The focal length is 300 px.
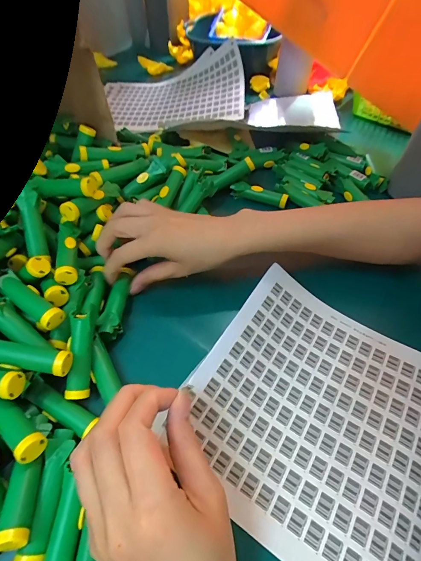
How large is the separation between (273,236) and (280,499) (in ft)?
0.695

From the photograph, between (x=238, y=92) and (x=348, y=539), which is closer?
(x=348, y=539)

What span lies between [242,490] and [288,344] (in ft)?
0.413

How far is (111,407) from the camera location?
181 mm

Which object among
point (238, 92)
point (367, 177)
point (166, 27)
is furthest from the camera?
point (166, 27)

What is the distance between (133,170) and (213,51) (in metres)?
0.396

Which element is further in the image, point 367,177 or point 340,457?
point 367,177

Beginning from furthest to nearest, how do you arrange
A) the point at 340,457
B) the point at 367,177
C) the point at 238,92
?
1. the point at 238,92
2. the point at 367,177
3. the point at 340,457

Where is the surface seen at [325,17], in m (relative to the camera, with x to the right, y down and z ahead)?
(0.142, -0.323, 0.371)

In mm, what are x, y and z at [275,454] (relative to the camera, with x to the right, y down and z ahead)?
(51, 139, 240)

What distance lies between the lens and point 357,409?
0.259 metres

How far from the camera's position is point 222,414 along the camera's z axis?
0.812 feet

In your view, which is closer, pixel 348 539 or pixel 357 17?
pixel 348 539

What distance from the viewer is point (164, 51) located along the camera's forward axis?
0.788m

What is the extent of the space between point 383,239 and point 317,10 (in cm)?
31.5

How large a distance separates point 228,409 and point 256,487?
58 mm

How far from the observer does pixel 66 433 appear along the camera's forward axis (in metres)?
0.234

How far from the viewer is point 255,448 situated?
241 millimetres

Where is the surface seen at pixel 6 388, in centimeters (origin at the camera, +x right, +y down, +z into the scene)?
(-14.8, 7.8, 21.8)

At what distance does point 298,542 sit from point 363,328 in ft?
0.615

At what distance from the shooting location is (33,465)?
0.214 m

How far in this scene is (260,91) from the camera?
1.978 ft

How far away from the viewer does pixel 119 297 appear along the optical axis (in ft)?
1.004
